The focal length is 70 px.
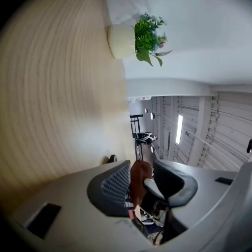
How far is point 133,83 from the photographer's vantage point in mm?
1080

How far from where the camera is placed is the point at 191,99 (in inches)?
75.34

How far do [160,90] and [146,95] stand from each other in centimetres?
26.6

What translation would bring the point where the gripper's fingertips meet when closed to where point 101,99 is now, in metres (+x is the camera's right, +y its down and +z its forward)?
(-0.077, -0.100, 0.028)

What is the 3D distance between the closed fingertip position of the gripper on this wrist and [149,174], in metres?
0.144

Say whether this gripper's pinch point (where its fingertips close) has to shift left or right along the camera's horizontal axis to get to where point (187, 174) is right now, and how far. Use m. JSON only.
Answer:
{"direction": "right", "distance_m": 0.030}

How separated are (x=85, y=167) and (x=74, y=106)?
0.065 m

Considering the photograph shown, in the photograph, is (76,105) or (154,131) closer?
(76,105)

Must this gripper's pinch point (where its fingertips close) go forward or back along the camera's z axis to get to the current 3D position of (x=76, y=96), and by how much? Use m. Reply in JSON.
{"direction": "back", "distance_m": 0.037}

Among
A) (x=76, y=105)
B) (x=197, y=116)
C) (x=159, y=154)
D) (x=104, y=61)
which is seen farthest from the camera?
(x=159, y=154)

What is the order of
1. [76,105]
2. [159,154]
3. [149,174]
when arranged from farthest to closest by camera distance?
[159,154] → [149,174] → [76,105]

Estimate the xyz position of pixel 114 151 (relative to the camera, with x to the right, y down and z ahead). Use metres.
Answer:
(-0.030, 0.066, 0.191)

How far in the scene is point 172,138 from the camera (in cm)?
318.0

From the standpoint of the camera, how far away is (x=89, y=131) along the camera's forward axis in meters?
0.094

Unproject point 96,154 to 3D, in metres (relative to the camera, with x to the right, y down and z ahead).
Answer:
(-0.043, 0.041, 0.104)

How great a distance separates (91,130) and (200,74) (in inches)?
50.10

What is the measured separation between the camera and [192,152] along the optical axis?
187.0 centimetres

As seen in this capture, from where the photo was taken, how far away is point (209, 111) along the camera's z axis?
121.9 centimetres

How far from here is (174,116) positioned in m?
2.977

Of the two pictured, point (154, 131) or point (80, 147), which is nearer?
point (80, 147)

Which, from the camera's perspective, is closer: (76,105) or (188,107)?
(76,105)

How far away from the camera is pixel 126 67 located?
1.884 ft

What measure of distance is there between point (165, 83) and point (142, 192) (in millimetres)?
1376

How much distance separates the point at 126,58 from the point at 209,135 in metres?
2.721

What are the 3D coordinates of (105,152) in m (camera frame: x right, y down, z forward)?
(-0.042, 0.051, 0.142)

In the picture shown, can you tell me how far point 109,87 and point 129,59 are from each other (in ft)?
1.527

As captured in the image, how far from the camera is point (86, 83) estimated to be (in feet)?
0.290
